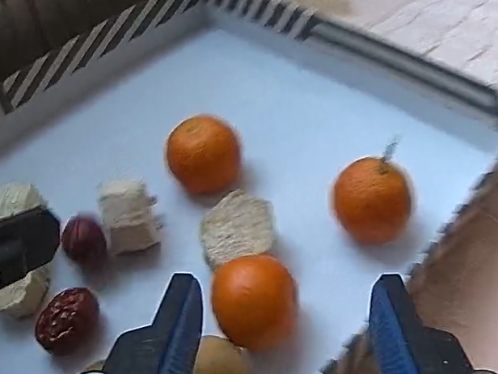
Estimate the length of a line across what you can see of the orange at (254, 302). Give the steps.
Physical span ≈ 3.1 cm
Endpoints: (254, 255), (254, 350)
Span in the image = 350 - 255 = 95 px
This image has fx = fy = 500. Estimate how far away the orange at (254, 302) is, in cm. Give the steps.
Distance = focal length × physical span / span in the image = 500 × 3.1 / 95 = 16.3 cm
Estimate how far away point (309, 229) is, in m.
0.20
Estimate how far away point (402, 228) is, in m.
0.18
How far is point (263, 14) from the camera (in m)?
0.28
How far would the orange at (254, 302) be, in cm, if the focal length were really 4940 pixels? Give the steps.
Distance = focal length × physical span / span in the image = 4940 × 3.1 / 95 = 161.2 cm
